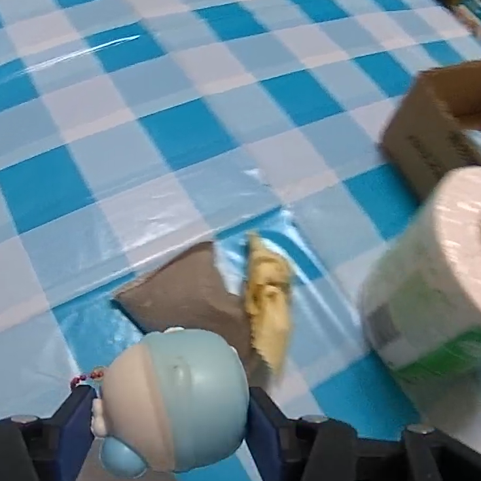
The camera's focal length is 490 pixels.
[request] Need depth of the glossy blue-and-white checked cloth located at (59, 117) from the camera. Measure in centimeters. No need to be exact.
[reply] 35 centimeters.
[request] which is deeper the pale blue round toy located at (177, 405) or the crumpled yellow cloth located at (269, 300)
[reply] The crumpled yellow cloth.
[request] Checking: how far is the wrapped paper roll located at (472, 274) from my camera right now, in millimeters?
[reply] 203 millimeters.
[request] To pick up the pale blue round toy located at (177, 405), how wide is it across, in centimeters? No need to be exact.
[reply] 4 centimeters.
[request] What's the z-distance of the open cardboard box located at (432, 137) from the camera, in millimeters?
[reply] 300 millimeters.
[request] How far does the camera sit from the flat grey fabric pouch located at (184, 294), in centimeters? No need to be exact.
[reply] 27 centimeters.
